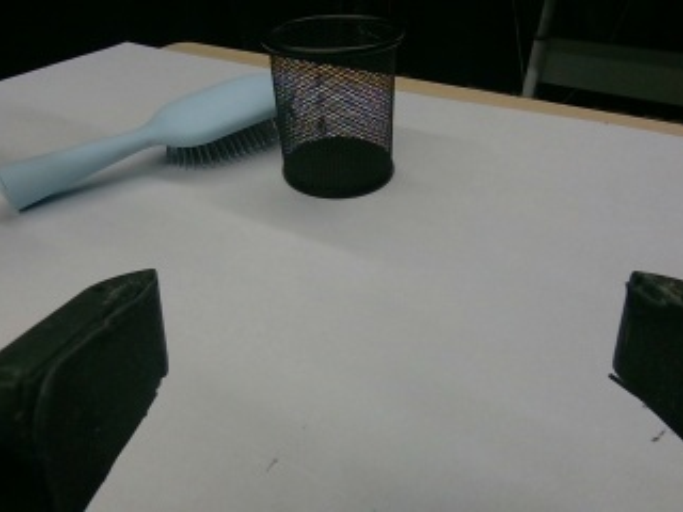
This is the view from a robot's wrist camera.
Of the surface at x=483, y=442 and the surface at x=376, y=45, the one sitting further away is the surface at x=376, y=45.
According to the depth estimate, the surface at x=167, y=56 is 57 centimetres from the camera.
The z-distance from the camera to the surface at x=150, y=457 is 18 centimetres.
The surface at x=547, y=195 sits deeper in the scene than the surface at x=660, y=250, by 5 centimetres.
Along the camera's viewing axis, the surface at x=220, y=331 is 23 centimetres out.
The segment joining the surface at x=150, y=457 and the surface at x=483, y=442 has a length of 13 centimetres.
